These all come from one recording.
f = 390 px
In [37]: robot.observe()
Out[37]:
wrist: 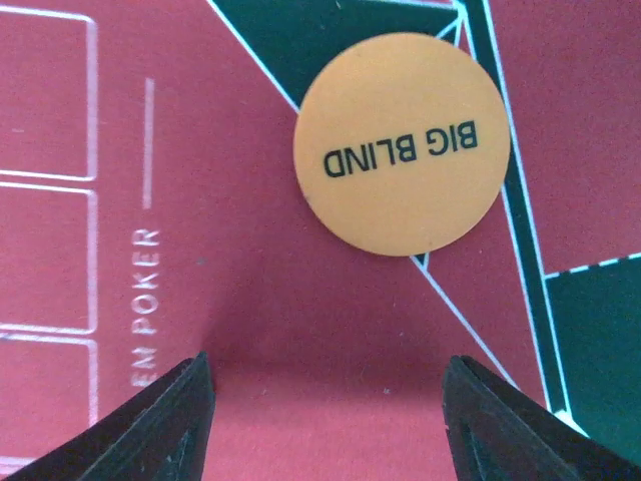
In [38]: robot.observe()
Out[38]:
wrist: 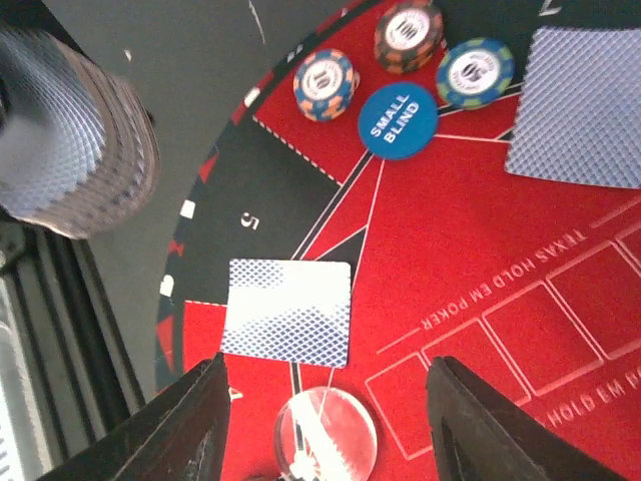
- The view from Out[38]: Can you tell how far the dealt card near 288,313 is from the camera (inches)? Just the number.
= 9.8
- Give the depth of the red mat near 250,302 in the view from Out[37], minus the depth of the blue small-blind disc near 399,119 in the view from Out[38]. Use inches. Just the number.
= -5.5
